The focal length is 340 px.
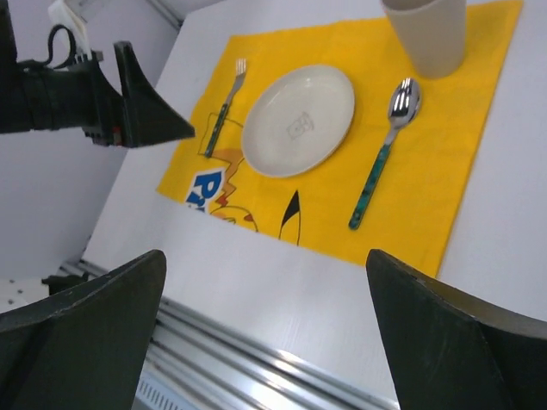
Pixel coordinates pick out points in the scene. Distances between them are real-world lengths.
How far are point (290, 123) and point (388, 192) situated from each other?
213mm

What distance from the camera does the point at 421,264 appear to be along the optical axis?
1.229 ft

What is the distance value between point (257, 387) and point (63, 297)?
0.400m

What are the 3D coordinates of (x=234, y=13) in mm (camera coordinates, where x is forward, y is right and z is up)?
(792, -91, 450)

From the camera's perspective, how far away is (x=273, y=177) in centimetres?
52.6

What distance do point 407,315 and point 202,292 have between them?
0.473 meters

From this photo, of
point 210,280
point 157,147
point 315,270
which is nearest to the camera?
point 315,270

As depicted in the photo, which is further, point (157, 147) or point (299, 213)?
point (157, 147)

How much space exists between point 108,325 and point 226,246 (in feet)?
1.481

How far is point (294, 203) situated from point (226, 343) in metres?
0.223

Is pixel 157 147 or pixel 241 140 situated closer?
pixel 241 140

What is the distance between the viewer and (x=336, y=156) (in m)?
0.490

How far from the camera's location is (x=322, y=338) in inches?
16.03

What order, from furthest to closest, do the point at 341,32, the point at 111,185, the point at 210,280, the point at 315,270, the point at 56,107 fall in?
the point at 111,185, the point at 341,32, the point at 210,280, the point at 315,270, the point at 56,107

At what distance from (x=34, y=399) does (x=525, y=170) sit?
0.432 m

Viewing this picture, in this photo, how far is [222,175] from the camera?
0.611m

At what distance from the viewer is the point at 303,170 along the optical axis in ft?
1.615

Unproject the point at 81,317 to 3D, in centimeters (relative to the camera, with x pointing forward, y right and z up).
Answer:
(8.2, -4.7, -2.8)

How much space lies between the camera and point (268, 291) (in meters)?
0.473

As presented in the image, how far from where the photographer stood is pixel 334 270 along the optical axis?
1.411ft

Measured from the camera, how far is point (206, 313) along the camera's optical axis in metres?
0.520

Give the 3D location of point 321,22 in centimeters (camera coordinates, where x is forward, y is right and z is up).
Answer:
(61.1, 8.7, 33.0)
